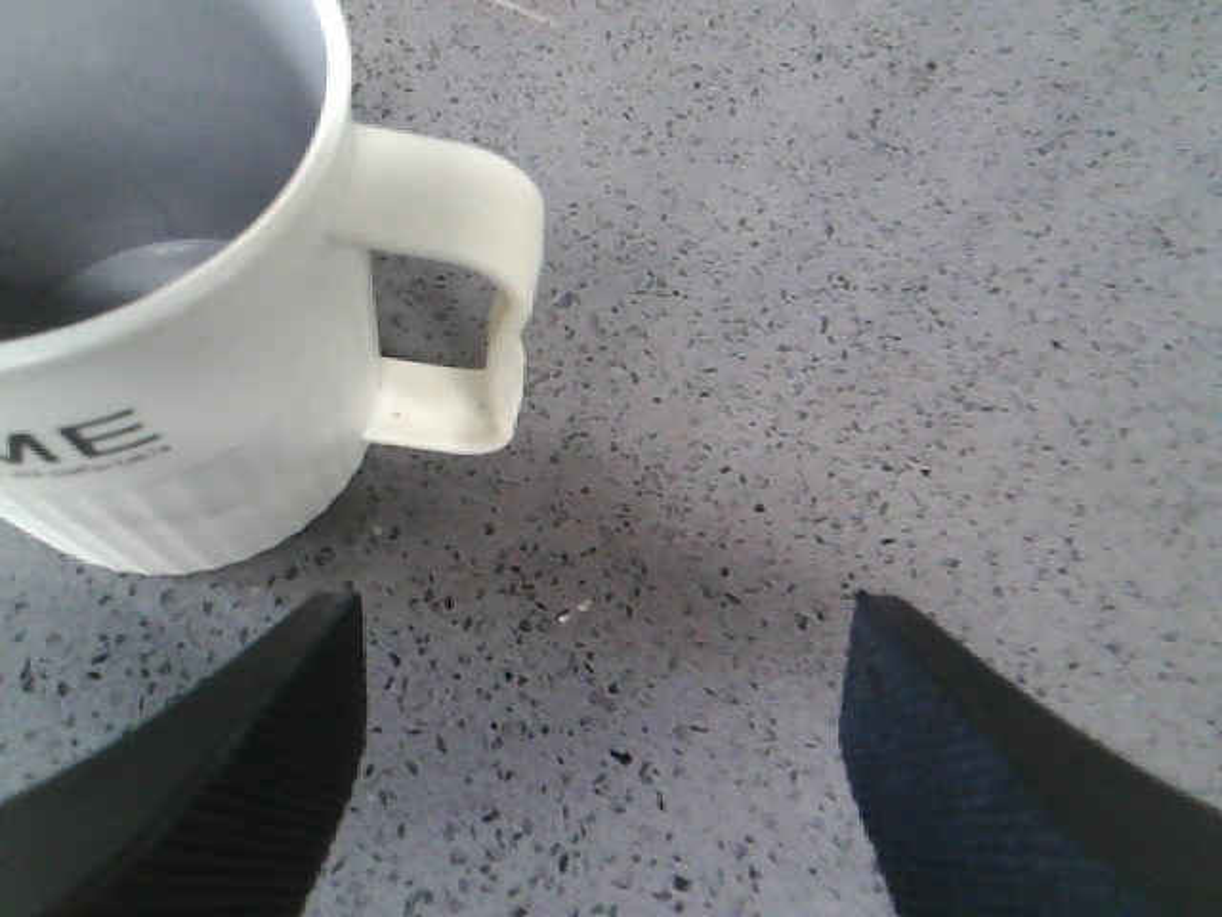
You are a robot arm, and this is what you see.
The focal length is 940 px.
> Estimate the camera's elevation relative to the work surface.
7.6 inches
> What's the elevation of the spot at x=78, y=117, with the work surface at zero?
1.7 inches
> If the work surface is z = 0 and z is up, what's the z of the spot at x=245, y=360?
3.1 inches
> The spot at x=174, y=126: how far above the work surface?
1.5 inches
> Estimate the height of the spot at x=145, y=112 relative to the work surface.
1.7 inches
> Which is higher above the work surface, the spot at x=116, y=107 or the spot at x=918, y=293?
the spot at x=116, y=107
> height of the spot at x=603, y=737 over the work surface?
0.0 inches
